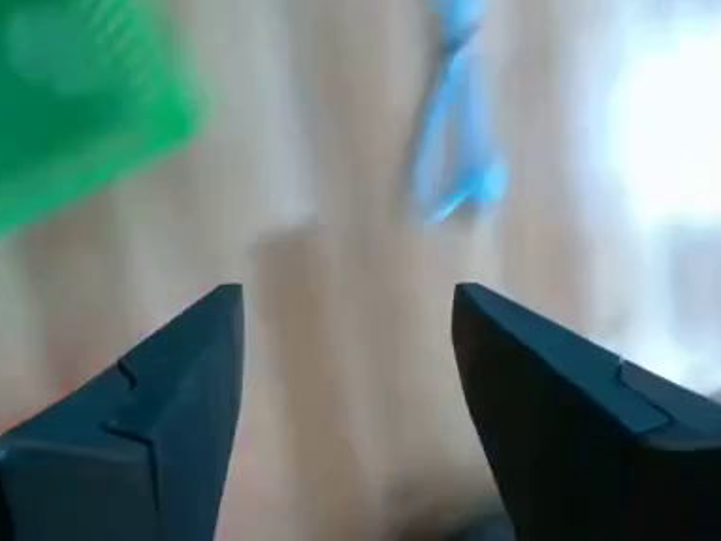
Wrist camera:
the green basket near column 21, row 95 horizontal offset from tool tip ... Left 12.5 cm.
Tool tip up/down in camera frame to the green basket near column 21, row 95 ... Up.
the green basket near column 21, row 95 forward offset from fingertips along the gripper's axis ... 15.2 cm.
